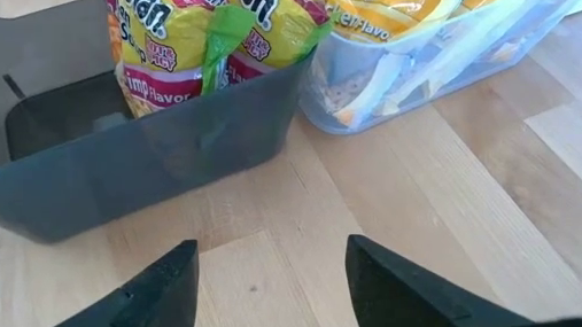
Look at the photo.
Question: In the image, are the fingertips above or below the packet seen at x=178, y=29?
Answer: The fingertips appear below the packet seen at x=178, y=29 in the image.

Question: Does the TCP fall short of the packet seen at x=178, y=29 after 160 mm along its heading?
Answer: No.

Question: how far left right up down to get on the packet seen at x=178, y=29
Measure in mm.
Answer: It needs 35 mm left and 66 mm up.

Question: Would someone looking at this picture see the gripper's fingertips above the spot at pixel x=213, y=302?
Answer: Yes.

